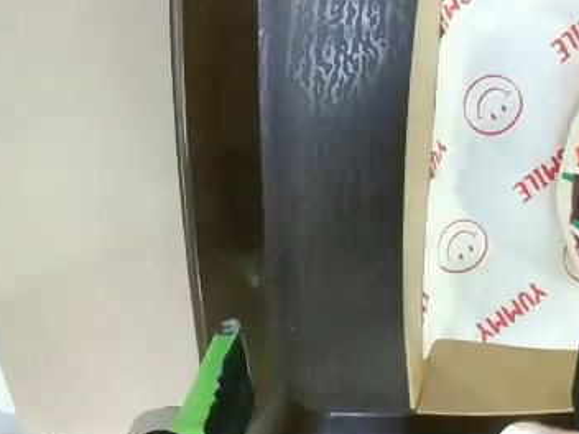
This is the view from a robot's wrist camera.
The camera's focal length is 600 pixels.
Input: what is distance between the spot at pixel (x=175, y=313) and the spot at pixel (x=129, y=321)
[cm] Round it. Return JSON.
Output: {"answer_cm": 4}
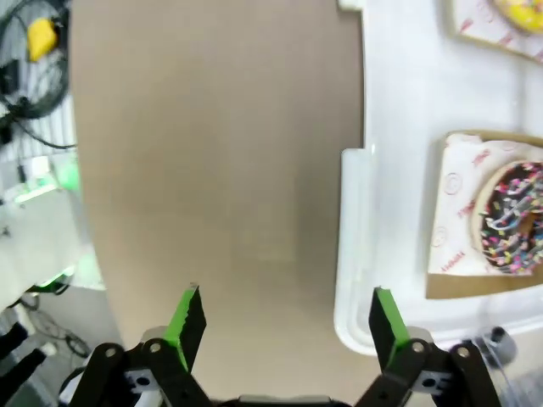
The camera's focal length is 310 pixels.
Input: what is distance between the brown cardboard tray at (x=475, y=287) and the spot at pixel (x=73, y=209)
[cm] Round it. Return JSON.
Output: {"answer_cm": 54}
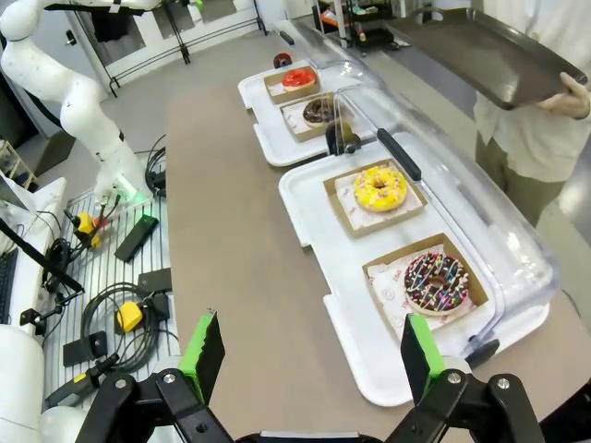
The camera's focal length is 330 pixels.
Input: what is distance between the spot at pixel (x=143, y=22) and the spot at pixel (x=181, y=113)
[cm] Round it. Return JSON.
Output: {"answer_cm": 389}
